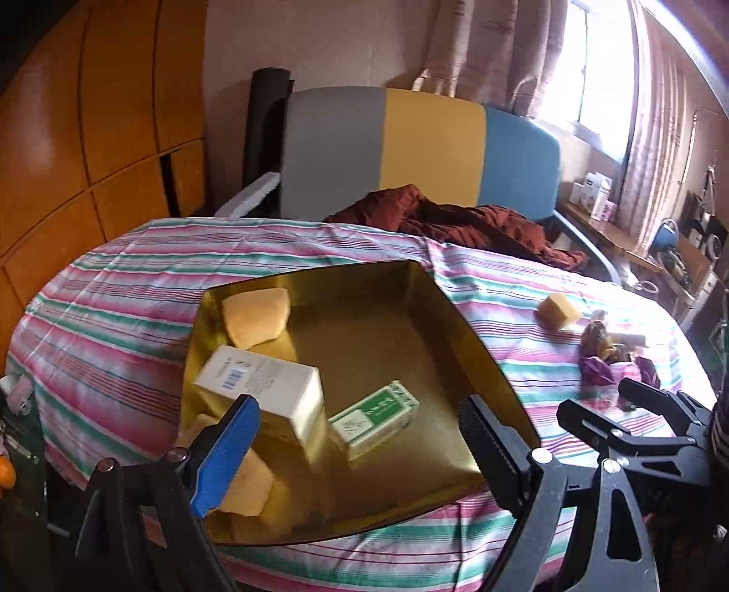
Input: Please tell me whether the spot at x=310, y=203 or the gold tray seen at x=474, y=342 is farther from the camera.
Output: spot at x=310, y=203
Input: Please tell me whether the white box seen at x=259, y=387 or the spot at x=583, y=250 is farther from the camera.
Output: spot at x=583, y=250
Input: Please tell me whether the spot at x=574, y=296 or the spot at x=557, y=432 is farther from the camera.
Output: spot at x=574, y=296
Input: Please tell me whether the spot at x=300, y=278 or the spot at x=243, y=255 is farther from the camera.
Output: spot at x=243, y=255
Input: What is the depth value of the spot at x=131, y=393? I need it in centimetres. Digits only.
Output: 23.9
